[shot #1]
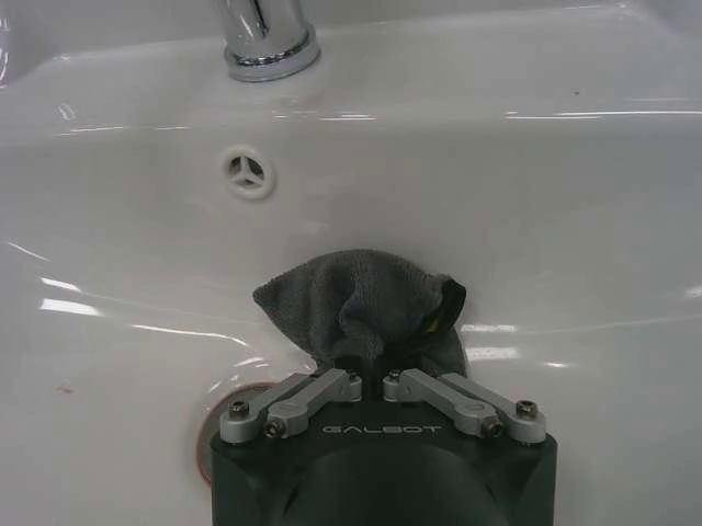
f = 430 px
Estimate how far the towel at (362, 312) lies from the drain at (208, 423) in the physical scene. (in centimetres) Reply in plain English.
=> Around 12 centimetres.
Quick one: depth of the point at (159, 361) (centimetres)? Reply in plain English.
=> It's 26 centimetres away.
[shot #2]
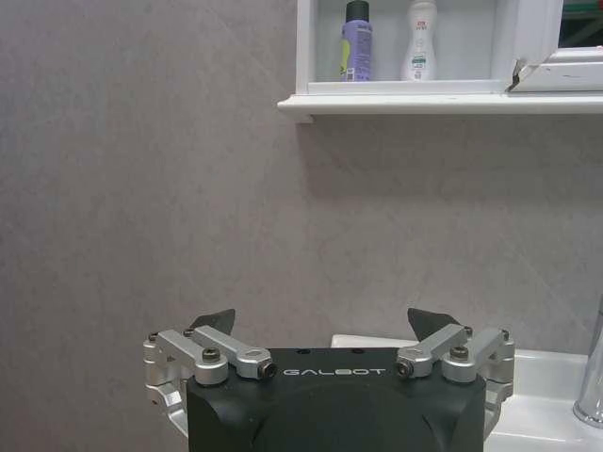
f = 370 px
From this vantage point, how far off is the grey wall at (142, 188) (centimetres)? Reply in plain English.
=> Somewhere near 70 centimetres.
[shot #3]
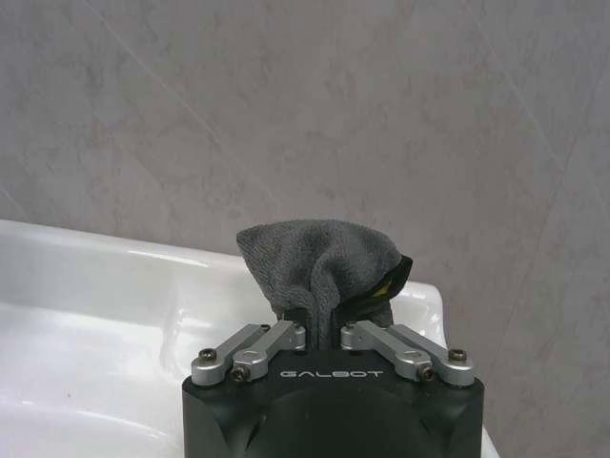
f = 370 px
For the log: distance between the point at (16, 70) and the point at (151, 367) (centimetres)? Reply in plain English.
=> Close to 25 centimetres.
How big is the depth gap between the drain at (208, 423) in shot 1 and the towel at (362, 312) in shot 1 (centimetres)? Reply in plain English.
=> 5 centimetres more distance.
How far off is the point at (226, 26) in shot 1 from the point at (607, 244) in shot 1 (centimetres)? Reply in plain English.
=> About 20 centimetres apart.
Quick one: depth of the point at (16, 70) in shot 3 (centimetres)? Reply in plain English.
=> The depth is 28 centimetres.
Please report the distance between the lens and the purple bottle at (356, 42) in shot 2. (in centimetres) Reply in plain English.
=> Somewhere near 53 centimetres.
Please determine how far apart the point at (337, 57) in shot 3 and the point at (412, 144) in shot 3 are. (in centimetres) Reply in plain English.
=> I'd say 9 centimetres.
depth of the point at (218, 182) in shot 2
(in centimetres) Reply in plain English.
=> About 67 centimetres from the camera.
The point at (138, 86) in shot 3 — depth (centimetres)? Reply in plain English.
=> 29 centimetres.
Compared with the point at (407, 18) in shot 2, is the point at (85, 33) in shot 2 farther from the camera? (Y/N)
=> Y
